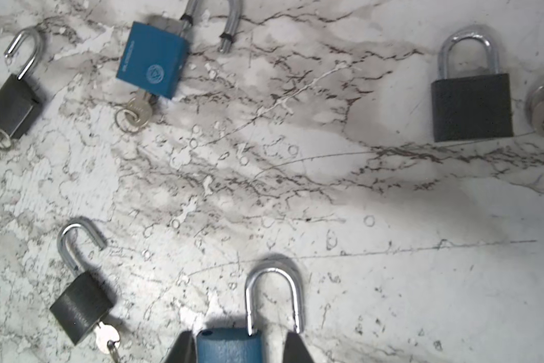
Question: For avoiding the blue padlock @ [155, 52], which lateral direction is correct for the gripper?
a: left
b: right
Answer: b

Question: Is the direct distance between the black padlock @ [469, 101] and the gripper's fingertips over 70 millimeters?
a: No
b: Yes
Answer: b

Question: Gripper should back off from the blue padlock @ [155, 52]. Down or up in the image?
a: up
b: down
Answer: b

